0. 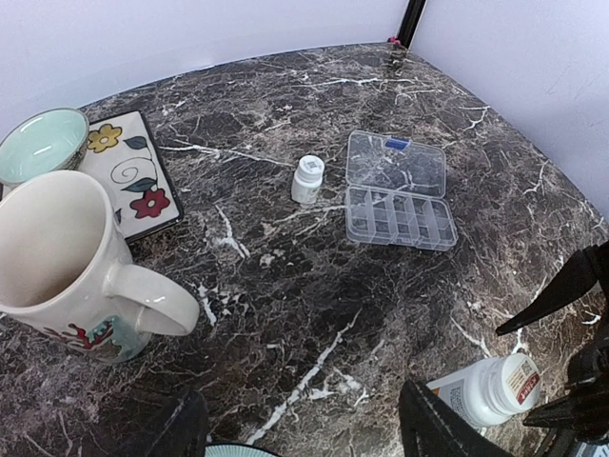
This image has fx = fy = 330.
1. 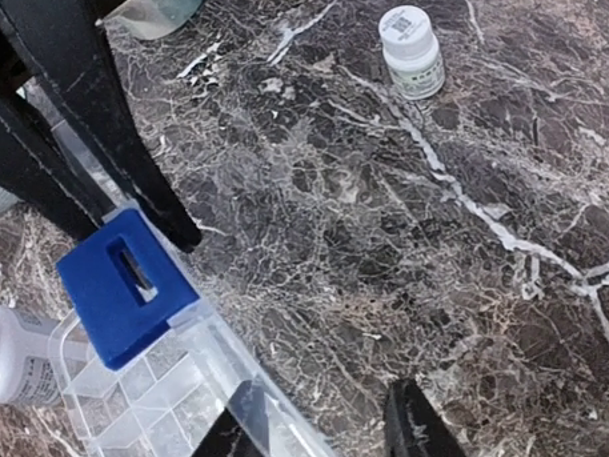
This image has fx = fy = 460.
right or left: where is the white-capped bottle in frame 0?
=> right
